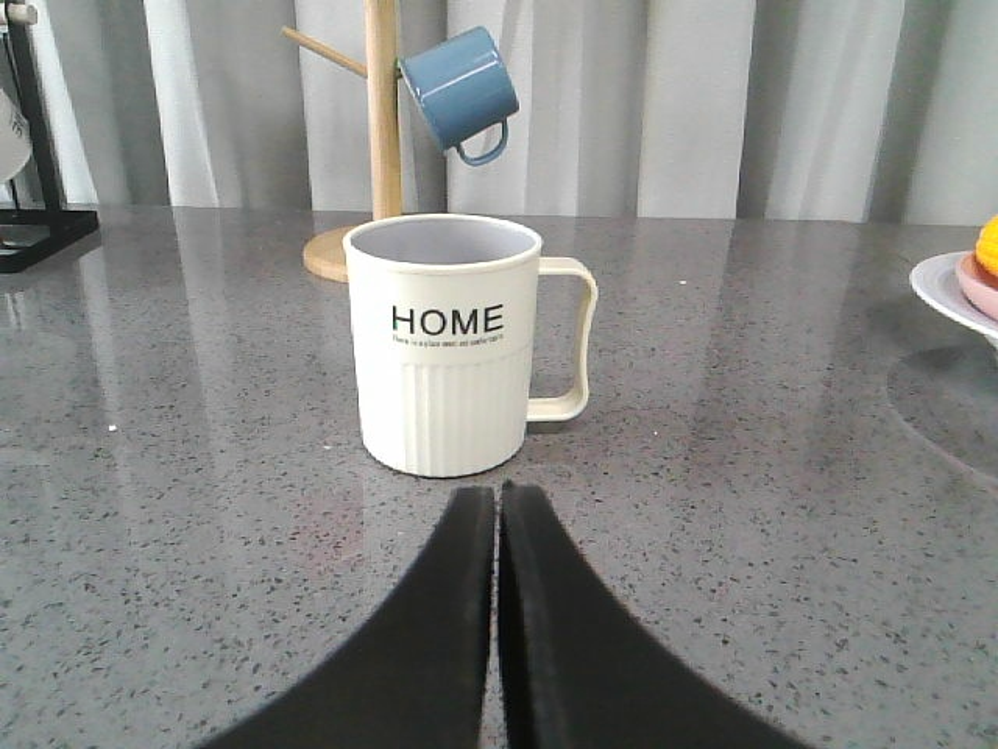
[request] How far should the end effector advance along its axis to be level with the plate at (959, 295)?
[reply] Approx. 33.6 centimetres.
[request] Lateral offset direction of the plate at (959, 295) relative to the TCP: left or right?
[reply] The plate at (959, 295)? right.
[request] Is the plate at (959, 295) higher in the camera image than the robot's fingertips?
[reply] Yes.
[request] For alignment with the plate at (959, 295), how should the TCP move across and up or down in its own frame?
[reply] It's 27.3 centimetres right and 5.4 centimetres down.
